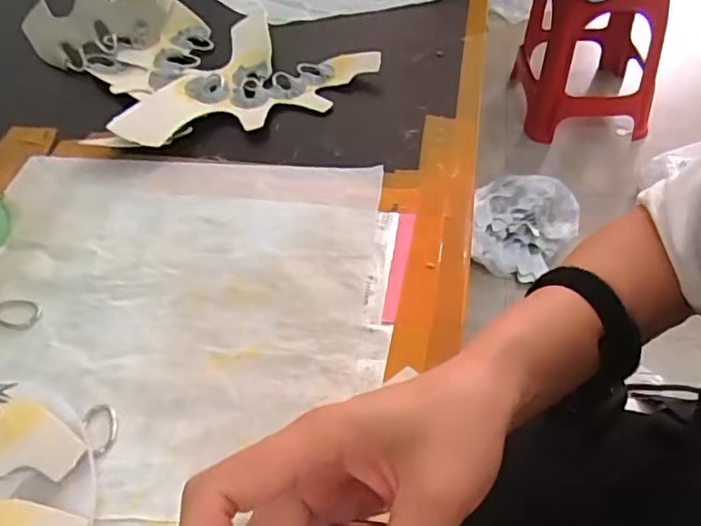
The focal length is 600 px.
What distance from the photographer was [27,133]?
525 mm

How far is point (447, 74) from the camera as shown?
537 millimetres

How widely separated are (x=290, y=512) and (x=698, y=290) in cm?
25.2

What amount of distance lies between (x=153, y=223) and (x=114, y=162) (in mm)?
79

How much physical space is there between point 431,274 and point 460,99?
194mm

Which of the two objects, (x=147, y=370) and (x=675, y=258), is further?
(x=147, y=370)

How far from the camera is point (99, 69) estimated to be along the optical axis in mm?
571

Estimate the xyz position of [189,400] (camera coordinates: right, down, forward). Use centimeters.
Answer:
(-8.6, 7.6, 36.1)

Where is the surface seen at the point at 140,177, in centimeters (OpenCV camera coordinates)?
(-15.2, -6.6, 47.9)

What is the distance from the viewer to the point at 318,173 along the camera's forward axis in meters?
0.467

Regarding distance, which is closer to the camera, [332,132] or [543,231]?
[332,132]

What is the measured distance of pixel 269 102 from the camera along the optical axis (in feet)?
1.694

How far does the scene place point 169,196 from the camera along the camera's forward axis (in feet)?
1.520

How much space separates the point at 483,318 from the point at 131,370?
3.270 ft

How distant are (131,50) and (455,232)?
14.25 inches

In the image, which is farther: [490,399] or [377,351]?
[377,351]

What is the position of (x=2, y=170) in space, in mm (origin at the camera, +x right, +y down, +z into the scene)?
(-260, -73, 510)

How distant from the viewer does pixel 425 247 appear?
0.411 meters

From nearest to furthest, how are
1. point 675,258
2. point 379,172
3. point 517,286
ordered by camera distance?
1. point 675,258
2. point 379,172
3. point 517,286

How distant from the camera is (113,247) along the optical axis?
435 millimetres

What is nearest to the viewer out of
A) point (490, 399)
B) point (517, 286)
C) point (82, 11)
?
point (490, 399)

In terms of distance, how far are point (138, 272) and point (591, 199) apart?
49.21 inches

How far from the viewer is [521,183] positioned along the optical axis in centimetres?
138.2
